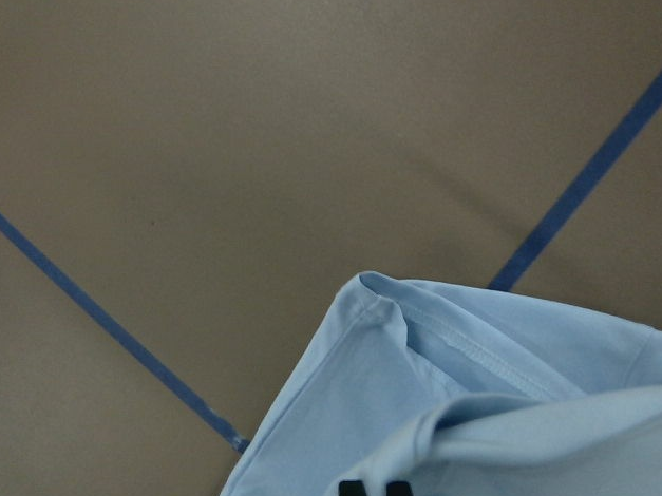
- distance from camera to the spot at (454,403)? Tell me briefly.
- Approximately 20.7 centimeters.
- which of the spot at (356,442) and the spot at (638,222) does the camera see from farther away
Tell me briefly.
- Probably the spot at (356,442).
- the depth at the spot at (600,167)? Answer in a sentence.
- It's 23.6 centimeters away.
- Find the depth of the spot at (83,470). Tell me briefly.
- Around 33.1 centimeters.
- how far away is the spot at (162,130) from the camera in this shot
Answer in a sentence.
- I'd say 30.3 centimeters.
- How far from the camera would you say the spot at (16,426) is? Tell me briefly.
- Looks like 34.6 centimeters.
